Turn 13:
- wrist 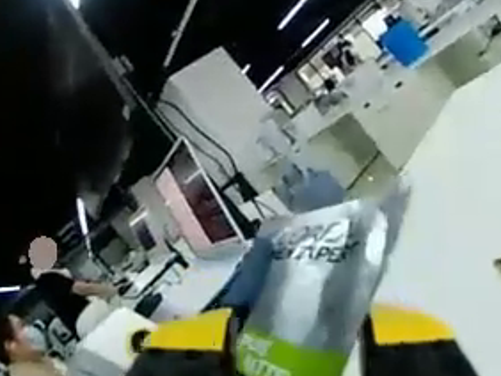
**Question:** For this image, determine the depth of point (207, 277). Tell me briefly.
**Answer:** Approximately 0.75 m.

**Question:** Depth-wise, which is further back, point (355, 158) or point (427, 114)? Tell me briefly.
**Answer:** Farther: point (355, 158)

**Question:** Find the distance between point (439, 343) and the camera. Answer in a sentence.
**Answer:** The depth is 0.08 m.

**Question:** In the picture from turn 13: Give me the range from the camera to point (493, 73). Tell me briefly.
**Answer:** Maybe 0.88 m.

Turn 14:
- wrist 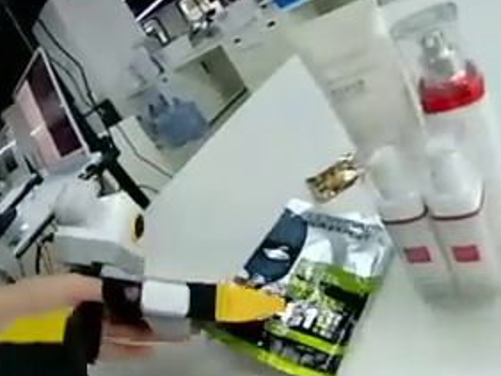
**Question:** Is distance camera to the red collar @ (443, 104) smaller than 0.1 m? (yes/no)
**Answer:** no

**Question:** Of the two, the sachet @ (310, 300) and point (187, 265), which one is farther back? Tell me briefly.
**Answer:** Point (187, 265), I'd say.

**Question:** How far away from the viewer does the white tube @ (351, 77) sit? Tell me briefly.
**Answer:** 0.20 m, roughly.

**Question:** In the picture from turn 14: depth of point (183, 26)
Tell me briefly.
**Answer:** Depth: 5.27 m.

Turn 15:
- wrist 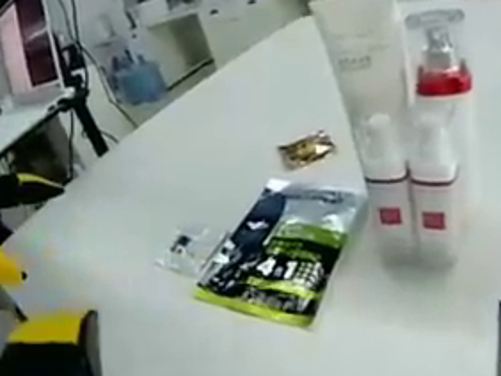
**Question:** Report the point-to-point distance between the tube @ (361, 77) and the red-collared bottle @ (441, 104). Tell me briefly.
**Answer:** About 0.06 m, straight-line.

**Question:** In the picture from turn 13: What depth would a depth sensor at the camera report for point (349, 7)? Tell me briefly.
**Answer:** Around 4.96 m.

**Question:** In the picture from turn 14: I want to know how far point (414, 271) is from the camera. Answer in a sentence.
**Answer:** That's 0.21 m.

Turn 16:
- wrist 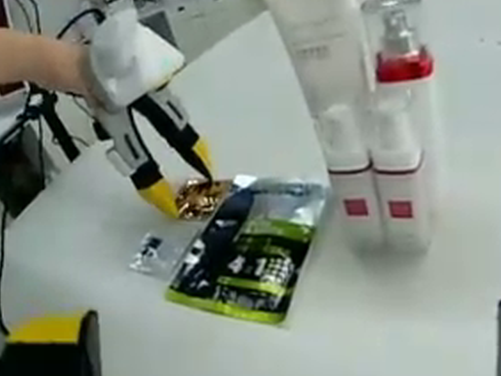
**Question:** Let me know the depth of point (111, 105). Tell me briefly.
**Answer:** Somewhere near 0.31 m.

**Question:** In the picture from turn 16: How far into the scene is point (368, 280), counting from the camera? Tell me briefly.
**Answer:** Approximately 0.25 m.

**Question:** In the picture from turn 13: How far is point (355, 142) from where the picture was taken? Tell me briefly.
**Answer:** Looks like 3.95 m.

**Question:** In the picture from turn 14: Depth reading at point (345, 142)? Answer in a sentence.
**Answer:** That's 0.46 m.

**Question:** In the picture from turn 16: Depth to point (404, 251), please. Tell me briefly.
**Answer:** Roughly 0.24 m from the viewpoint.

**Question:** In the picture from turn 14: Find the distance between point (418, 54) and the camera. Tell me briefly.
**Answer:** Approximately 0.17 m.

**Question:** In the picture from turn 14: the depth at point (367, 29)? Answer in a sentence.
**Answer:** The depth is 0.18 m.

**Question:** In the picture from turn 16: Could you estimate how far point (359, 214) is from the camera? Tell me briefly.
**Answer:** Looks like 0.24 m.

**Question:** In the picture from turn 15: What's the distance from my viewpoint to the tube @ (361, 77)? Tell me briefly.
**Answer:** Close to 0.23 m.

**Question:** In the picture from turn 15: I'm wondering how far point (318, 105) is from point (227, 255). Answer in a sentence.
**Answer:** They're about 0.30 m apart.

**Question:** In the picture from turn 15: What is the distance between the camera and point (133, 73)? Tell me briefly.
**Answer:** Looks like 3.43 m.

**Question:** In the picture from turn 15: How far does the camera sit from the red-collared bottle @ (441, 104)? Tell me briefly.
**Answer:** Roughly 0.20 m from the viewpoint.

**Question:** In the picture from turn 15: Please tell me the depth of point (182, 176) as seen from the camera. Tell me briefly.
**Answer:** 0.50 m or so.

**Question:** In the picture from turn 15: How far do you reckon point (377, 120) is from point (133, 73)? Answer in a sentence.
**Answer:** I get 3.61 m.

